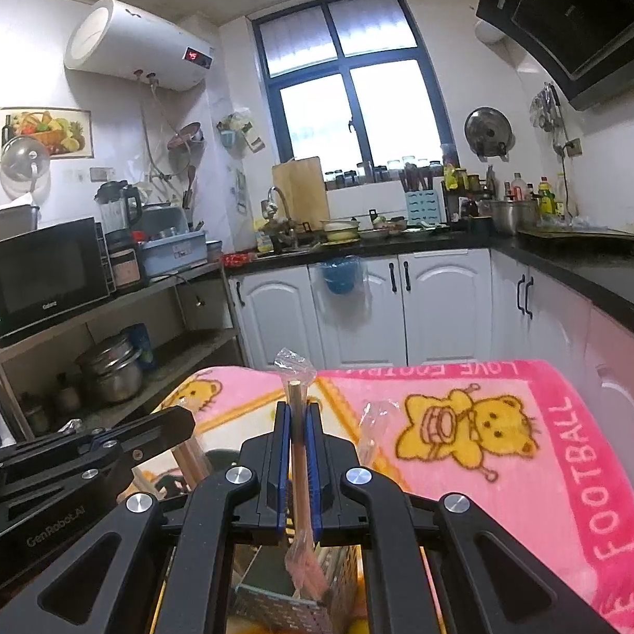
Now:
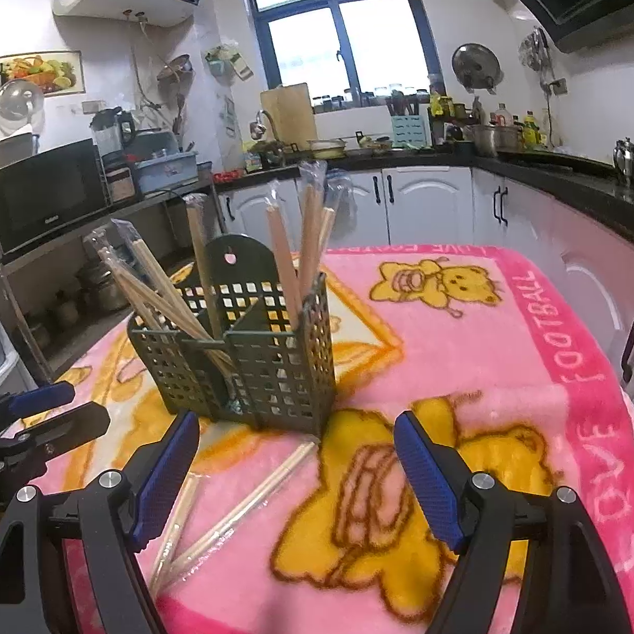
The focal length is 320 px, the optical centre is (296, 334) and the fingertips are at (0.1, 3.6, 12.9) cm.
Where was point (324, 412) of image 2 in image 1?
[345, 618]
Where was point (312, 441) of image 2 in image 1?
out of view
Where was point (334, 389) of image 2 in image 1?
[356, 588]
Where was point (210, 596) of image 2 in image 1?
out of view
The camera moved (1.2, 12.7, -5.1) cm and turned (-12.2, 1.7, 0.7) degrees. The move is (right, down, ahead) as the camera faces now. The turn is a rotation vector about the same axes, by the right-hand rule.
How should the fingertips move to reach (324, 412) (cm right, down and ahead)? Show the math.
Match in image 1: (345, 618)
Lens distortion: too large to triangulate
Estimated depth ≈ 27.5 cm
Right of the camera ≈ 2.5 cm
Down from the camera ≈ 6.9 cm
Offset = (right, down, depth) − fingertips = (2.5, 6.9, 27.5) − (0.1, 3.6, 12.9) = (2.4, 3.3, 14.6) cm
Between the fingers? no
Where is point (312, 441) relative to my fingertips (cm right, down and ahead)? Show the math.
Match in image 1: out of view, so can't triangulate
Estimated depth ≈ 26.4 cm
Right of the camera ≈ 1.4 cm
Down from the camera ≈ 9.2 cm
Offset = (right, down, depth) − fingertips = (1.4, 9.2, 26.4) − (0.1, 3.6, 12.9) = (1.3, 5.6, 13.5) cm
Between the fingers? no
